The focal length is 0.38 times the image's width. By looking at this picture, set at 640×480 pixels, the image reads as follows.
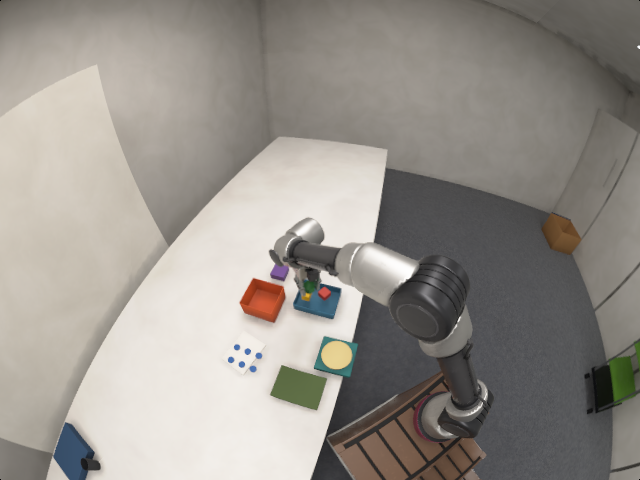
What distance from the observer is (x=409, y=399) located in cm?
63.7

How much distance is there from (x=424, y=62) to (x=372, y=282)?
3110 mm

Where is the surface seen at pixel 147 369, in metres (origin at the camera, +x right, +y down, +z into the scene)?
(-0.756, 0.567, 0.757)

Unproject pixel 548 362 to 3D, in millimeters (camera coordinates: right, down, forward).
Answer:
(2063, 1106, 1261)

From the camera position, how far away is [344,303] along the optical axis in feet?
3.400

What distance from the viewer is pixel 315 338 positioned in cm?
92.0

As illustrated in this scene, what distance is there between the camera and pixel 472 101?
2.290 metres

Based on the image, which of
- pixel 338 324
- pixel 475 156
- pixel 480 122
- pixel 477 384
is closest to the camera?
pixel 477 384

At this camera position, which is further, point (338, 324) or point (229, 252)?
point (229, 252)

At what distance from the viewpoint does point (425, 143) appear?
2938 mm

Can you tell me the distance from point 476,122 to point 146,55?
12.051ft

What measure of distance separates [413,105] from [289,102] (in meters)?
1.730

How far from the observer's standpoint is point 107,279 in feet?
2.945

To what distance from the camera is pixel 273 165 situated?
192.2 cm

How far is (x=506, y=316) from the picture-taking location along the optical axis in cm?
166.0

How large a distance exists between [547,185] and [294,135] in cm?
416.1

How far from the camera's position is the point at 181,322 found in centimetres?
94.0

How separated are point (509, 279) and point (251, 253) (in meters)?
2.462

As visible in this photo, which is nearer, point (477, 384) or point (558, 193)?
point (477, 384)

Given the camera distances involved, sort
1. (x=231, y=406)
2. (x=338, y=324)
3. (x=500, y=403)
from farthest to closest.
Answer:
(x=500, y=403), (x=338, y=324), (x=231, y=406)

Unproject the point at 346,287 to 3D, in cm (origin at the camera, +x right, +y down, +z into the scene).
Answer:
(12.3, 22.0, 109.6)

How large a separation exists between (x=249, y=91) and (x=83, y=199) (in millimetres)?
2628
